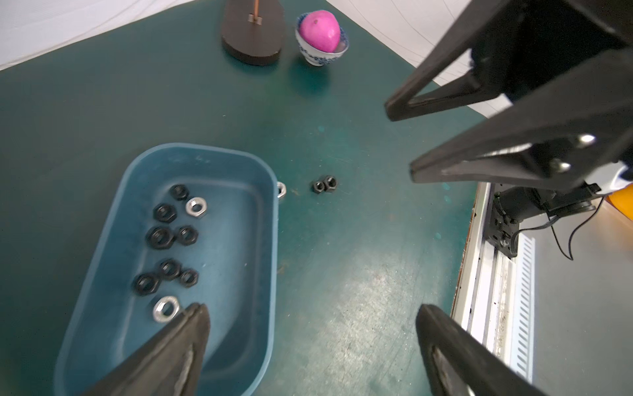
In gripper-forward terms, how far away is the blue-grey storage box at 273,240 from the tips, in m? That'd be 0.137 m.
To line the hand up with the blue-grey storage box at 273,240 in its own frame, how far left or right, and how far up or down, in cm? Move 4.5 cm left and 6.9 cm down.
